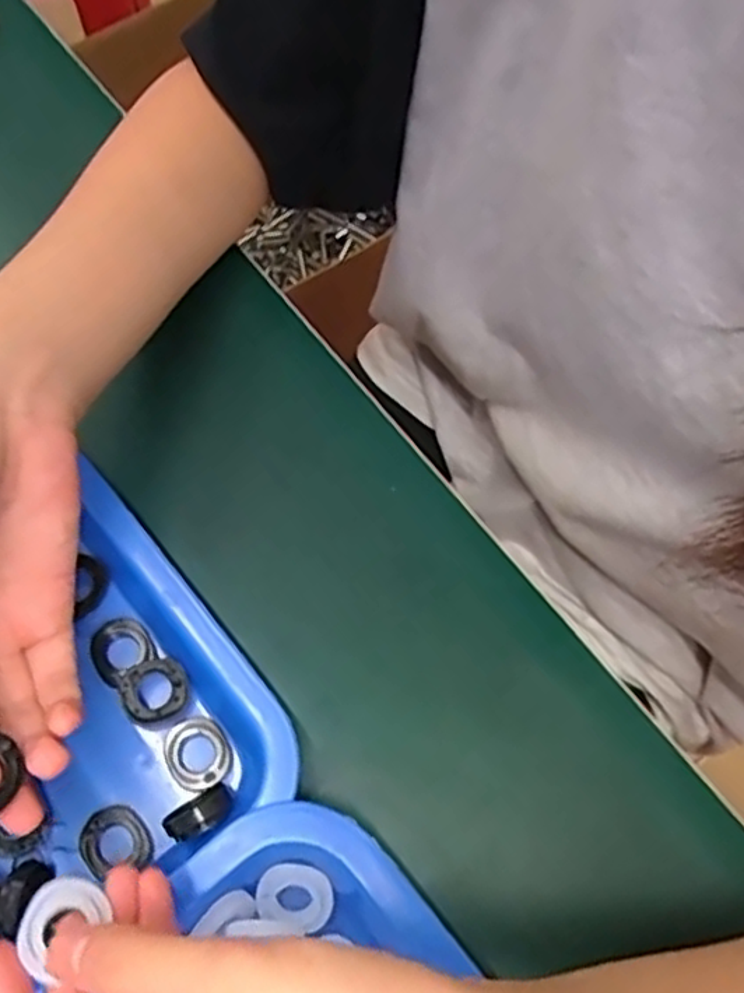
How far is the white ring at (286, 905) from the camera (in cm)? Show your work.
Edge pixels: (255, 898), (334, 898)
Physical size ~ 2.8 cm
Size in pixels = 334 - 255 = 79 px
Focal length ~ 840 px
Distance from the camera = focal length * physical size / size in pixels = 840 * 2.8 / 79 = 29.8 cm
